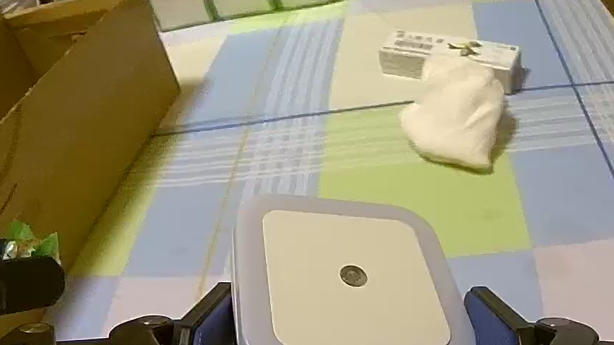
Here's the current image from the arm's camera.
**Question:** Before I do anything, I need to know how wide the white cloth near (452,125) is.
A: 3.9 centimeters
B: 12.2 centimeters
C: 6.9 centimeters
**Answer:** C

**Question:** For this image, determine the depth of the white cloth near (452,125).
A: 40.4 centimeters
B: 71.3 centimeters
C: 22.9 centimeters
**Answer:** A

